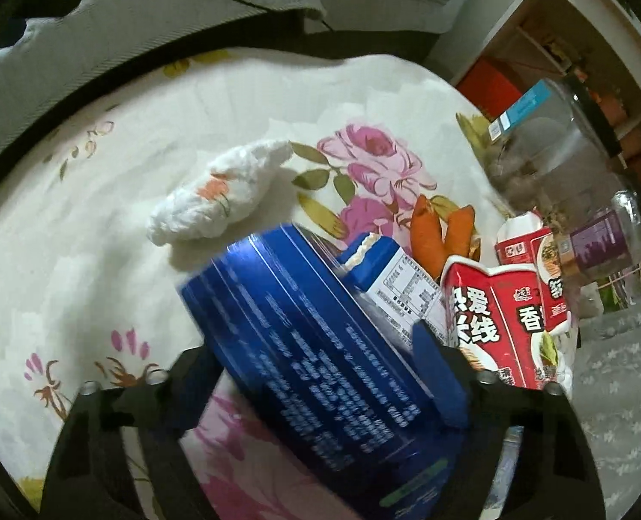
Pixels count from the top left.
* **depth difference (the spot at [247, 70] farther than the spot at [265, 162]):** 6.4 centimetres
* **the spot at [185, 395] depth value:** 7.0 centimetres
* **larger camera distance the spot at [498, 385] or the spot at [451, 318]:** The spot at [451, 318]
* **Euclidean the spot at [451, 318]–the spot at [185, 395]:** 11.4 centimetres
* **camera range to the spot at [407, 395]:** 8.2 centimetres
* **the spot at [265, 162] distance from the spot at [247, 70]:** 14.8 centimetres
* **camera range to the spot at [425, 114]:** 23.1 centimetres
